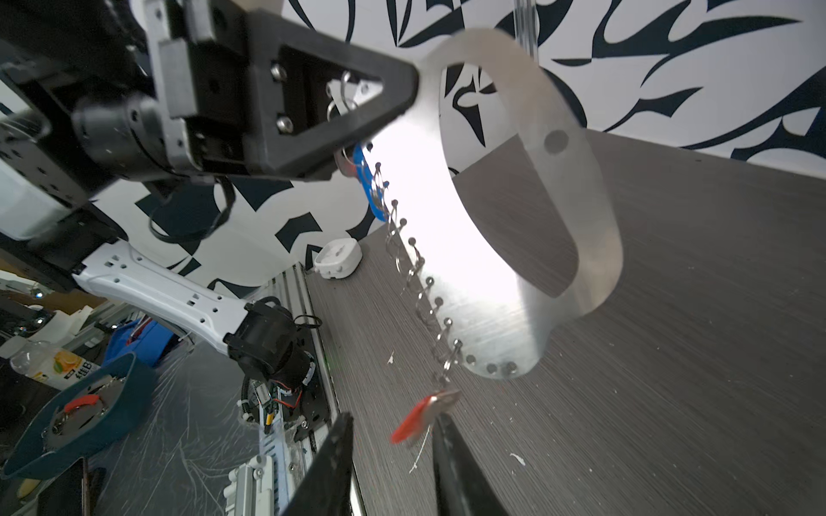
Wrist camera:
**Question:** Q: lateral offset of the red-tagged key @ column 437, row 403 from the end effector's fingertips.
A: 4.0 cm to the right
B: 4.0 cm to the left
**Answer:** A

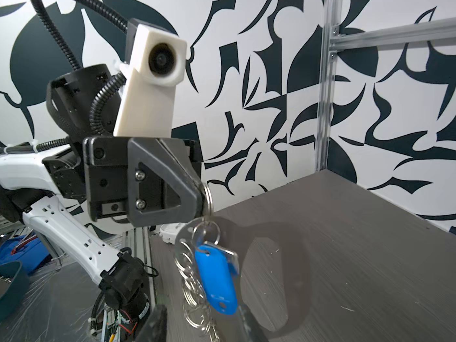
**Question:** Q: lateral offset of the blue tag @ column 214, row 270 from the end effector's fingertips. [centimeters]
**Answer:** 0.8 cm to the right.

